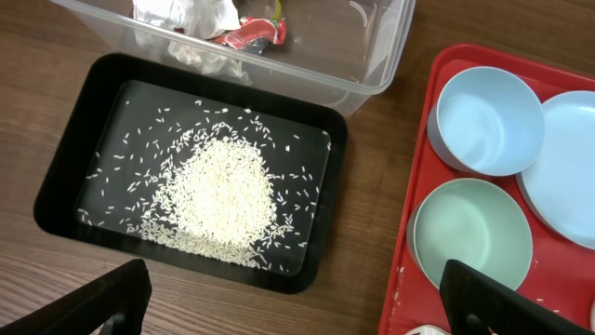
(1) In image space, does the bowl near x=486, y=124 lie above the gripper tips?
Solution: Yes
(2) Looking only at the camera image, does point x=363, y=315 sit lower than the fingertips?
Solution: Yes
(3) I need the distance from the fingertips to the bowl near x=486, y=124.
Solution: Approx. 360 mm
